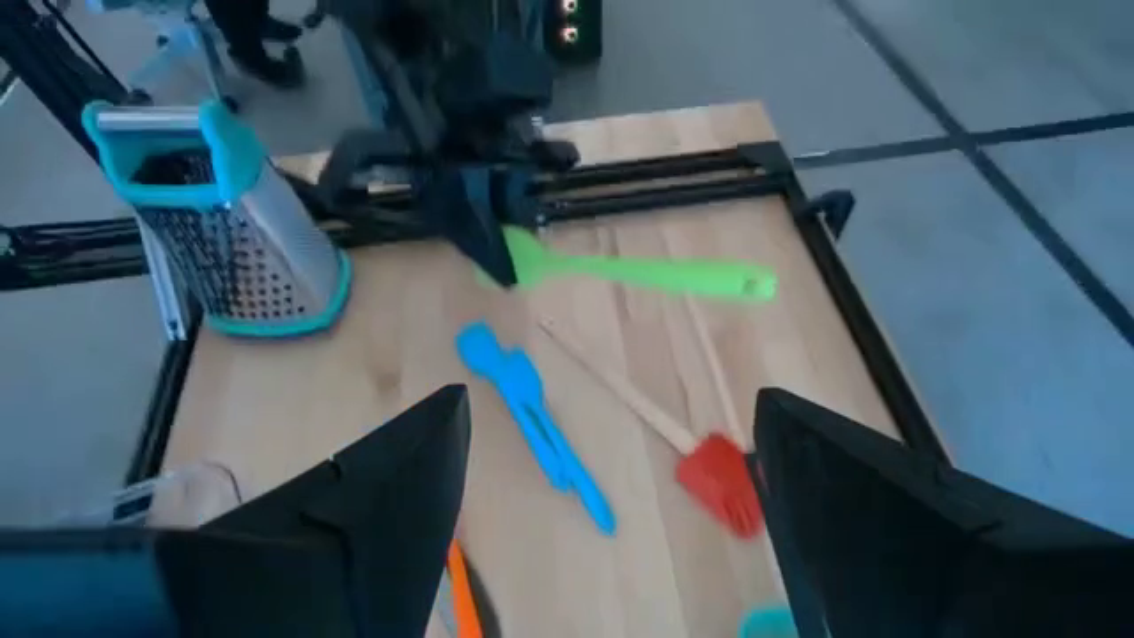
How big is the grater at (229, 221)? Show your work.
Physical size ≈ 25.0 cm
Endpoints: (150, 107), (306, 331)
Apparent size = √((306 − 150)² + (331 − 107)²) = 273 px
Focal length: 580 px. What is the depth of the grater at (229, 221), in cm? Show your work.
Depth = focal length × physical size / apparent size = 580 × 25.0 / 273 = 53.1 cm
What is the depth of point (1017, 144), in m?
2.001
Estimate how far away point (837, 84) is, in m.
2.260
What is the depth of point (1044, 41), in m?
2.359
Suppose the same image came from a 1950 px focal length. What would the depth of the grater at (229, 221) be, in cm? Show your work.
Depth = focal length × physical size / apparent size = 1950 × 25.0 / 273 = 178.6 cm
